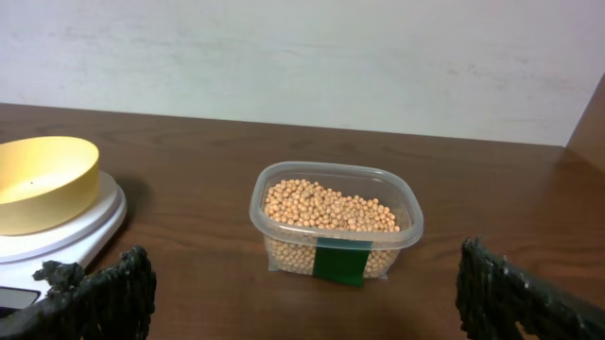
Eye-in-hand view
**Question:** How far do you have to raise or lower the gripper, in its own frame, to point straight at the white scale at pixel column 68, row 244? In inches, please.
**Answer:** Down: 4.2 inches.

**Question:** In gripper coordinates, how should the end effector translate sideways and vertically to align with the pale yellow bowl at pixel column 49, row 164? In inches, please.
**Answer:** Left: 10.7 inches, down: 2.4 inches.

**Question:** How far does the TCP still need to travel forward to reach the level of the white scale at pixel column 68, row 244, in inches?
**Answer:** 5.9 inches.

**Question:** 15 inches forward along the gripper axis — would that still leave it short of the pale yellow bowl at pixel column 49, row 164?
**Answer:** No.

